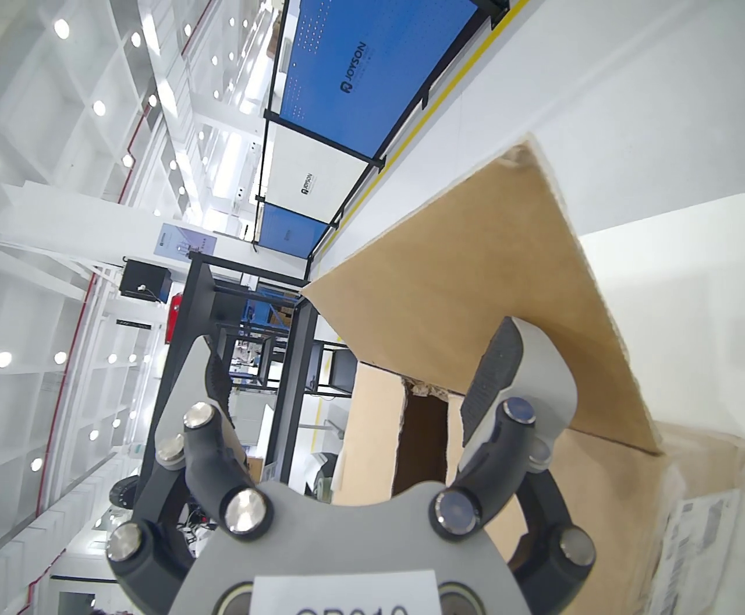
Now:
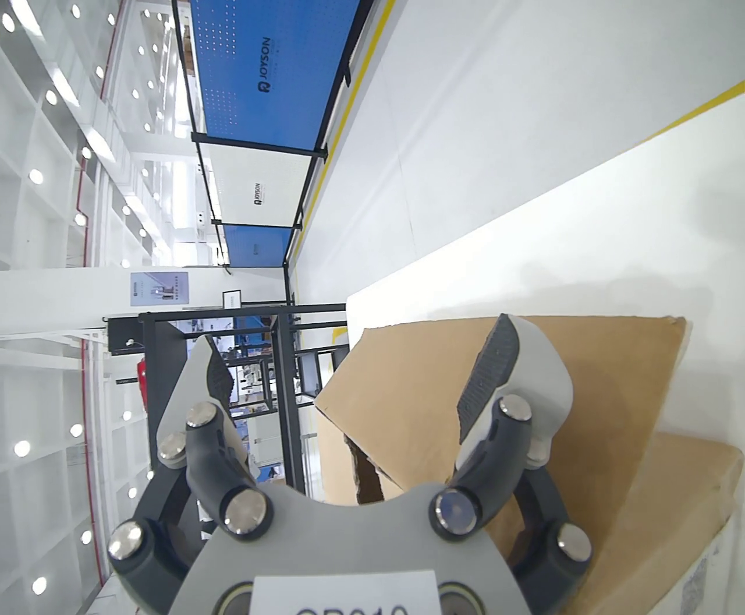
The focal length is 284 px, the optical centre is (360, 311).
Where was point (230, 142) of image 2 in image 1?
[298, 129]
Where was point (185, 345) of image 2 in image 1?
[212, 299]
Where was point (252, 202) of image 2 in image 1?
[299, 190]
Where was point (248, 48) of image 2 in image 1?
[341, 49]
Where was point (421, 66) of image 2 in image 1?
[498, 109]
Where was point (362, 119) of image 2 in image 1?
[425, 141]
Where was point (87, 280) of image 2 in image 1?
[119, 216]
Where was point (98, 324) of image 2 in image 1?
[116, 261]
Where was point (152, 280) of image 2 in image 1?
[181, 235]
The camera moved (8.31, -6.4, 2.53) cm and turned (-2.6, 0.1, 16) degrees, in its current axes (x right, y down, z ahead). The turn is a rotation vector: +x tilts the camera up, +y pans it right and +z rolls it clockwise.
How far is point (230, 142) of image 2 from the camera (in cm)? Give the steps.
Match in image 1: (298, 129)
Lens distortion: too large to triangulate
Depth by eye ≈ 224.1 cm
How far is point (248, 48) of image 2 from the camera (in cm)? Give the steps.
Match in image 1: (341, 49)
Lens distortion: too large to triangulate
Depth by eye ≈ 160.4 cm
